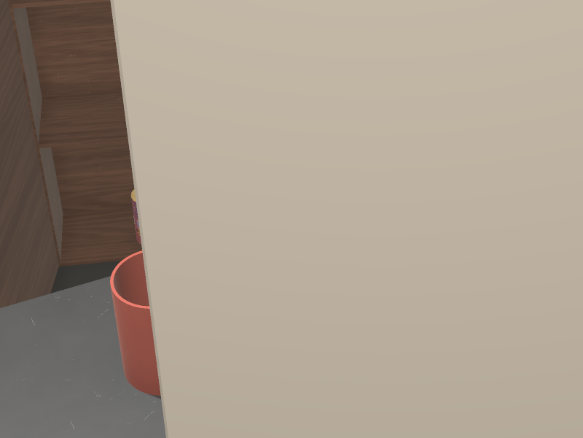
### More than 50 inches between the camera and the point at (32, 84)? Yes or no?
yes

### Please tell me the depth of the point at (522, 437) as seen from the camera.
24.7 inches

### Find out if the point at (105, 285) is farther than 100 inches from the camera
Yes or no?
no

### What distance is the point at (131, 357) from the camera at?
42.4 inches

